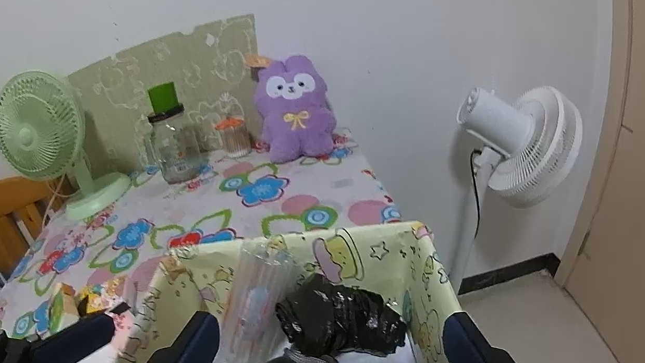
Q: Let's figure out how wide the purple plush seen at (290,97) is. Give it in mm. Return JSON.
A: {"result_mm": 123}
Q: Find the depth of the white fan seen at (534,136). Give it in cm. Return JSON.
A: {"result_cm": 53.2}
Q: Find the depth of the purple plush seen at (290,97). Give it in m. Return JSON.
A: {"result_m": 0.531}
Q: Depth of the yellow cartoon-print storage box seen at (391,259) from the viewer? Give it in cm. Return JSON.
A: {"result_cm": 23.3}
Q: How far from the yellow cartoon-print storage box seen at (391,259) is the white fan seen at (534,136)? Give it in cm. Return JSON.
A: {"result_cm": 51.6}
